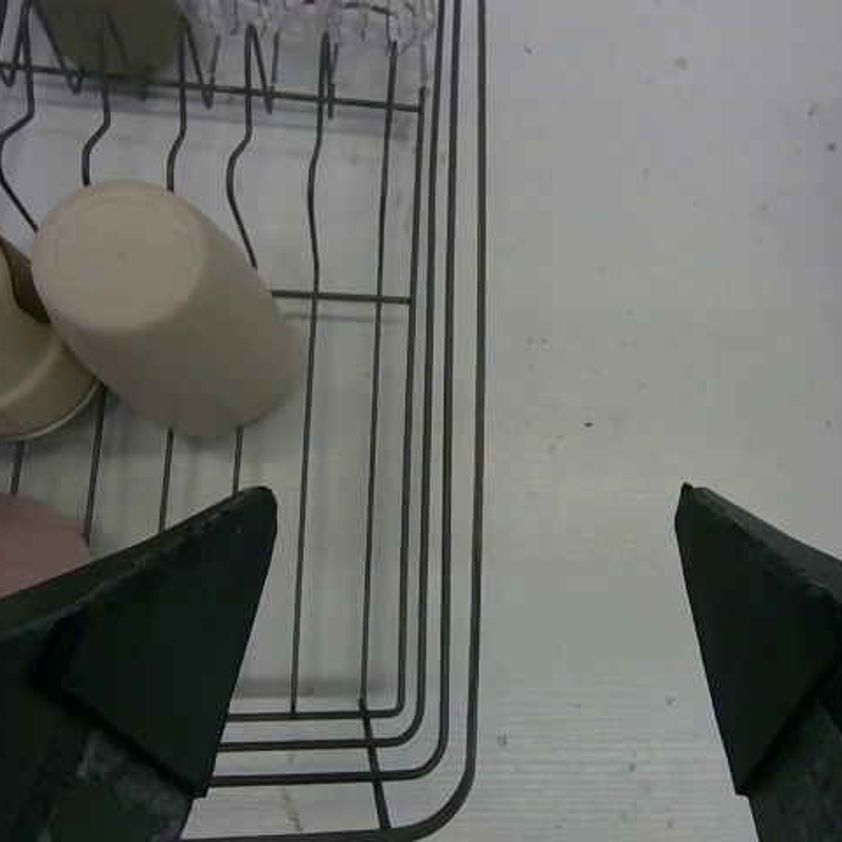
After the wrist spins the camera 360 degrees about its viewing axis, where does the beige tumbler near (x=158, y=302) appear, left or right?
Options: right | left
Answer:
left
Should a planner that only sees the right half of the picture be able to grasp the beige tumbler?
Options: no | yes
Answer:
no
